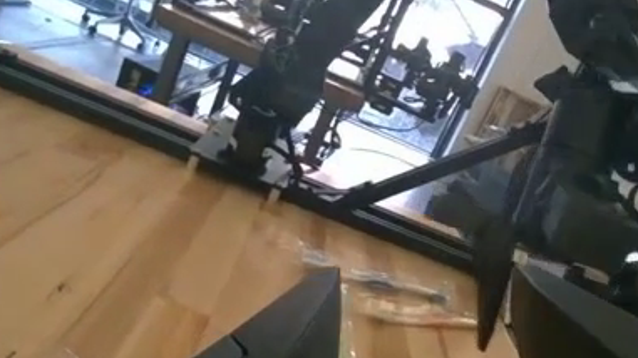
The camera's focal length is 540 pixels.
1. Find the difference in distance from the camera, the spot at [414, 213] versus the spot at [257, 301]. Answer in a sentence.
Taking the spot at [257, 301] as the reference, the spot at [414, 213] is farther away by 32.9 centimeters.
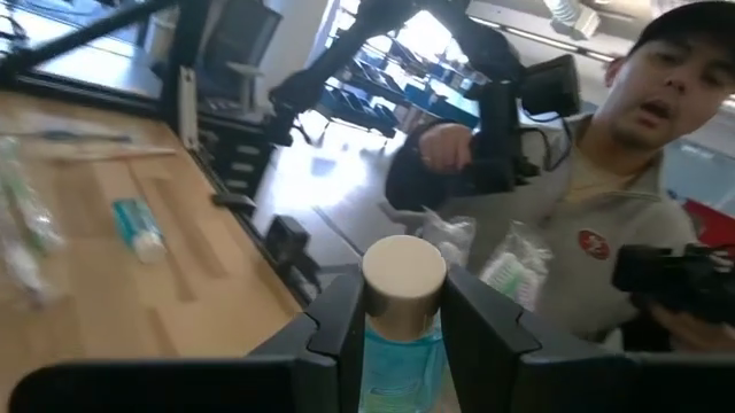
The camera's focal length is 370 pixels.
2. Find the difference in distance from the camera, the spot at [105, 129] versus the spot at [18, 371]. Answer in a sentence.
Taking the spot at [18, 371] as the reference, the spot at [105, 129] is farther away by 32.6 centimeters.
